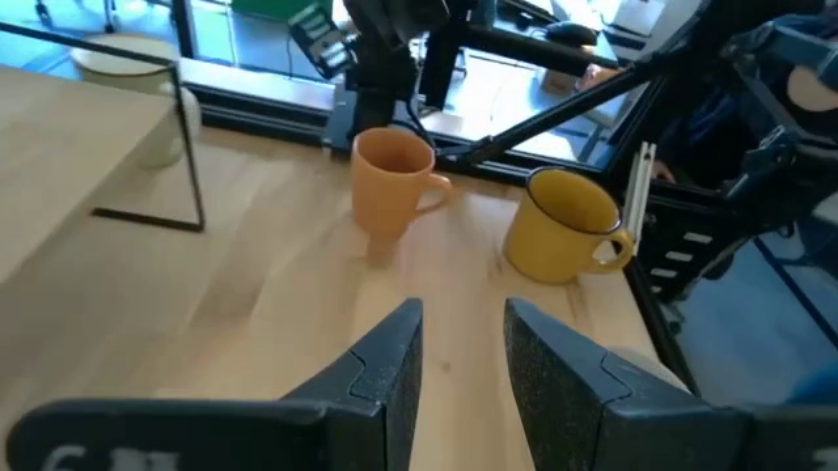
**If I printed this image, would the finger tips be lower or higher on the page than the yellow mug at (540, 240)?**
lower

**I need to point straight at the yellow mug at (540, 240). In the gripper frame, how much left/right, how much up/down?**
11.8cm right, then 10.5cm down

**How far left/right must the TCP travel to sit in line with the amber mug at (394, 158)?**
4.4cm left

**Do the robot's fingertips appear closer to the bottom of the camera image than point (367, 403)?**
no

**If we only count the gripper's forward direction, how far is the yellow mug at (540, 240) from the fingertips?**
~34.4cm

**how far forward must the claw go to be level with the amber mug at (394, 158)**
~39.8cm

